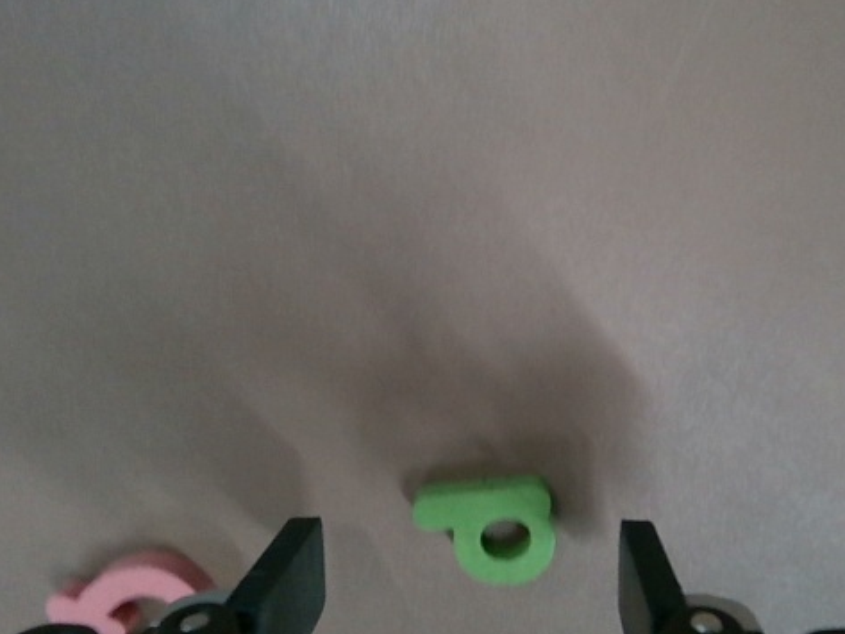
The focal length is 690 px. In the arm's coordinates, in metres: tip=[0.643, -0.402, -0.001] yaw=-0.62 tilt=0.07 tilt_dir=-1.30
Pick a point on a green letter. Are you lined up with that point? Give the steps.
Green letter: at (492, 524)
Spot straight below the gripper: (469, 572)
Offset right in the image ≈ 0.005 m
Offset up in the image ≈ 0.011 m
Image right, in the arm's axes = (cos(yaw), sin(yaw)) = (cos(-0.62), sin(-0.62)) = (0.814, -0.581)
Image up, in the arm's axes = (-sin(yaw), cos(yaw)) = (0.581, 0.814)
Move = offset right · image right + offset up · image up = 0.005 · (0.814, -0.581) + 0.011 · (0.581, 0.814) = (0.010, 0.006) m
Target = tip + move = (0.643, -0.402) + (0.010, 0.006) = (0.653, -0.396) m
Length of the move = √(0.010² + 0.006²) = 0.012 m
Lined up (within 0.02 m)? 0.012 < 0.02, so yes
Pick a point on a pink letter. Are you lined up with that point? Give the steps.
Pink letter: at (124, 588)
Spot straight below the gripper: (469, 572)
Offset right in the image ≈ -0.080 m
Offset up in the image ≈ 0.000 m
Image right, in the arm's axes = (cos(yaw), sin(yaw)) = (cos(-0.62), sin(-0.62)) = (0.814, -0.581)
Image up, in the arm's axes = (-sin(yaw), cos(yaw)) = (0.581, 0.814)
Move = offset right · image right + offset up · image up = -0.080 · (0.814, -0.581) + 0.000 · (0.581, 0.814) = (-0.065, 0.046) m
Target = tip + move = (0.643, -0.402) + (-0.065, 0.046) = (0.578, -0.356) m
Length of the move = √((-0.065)² + 0.046²) = 0.080 m
Lined up (within 0.02 m)? 0.080 ≥ 0.02, so no
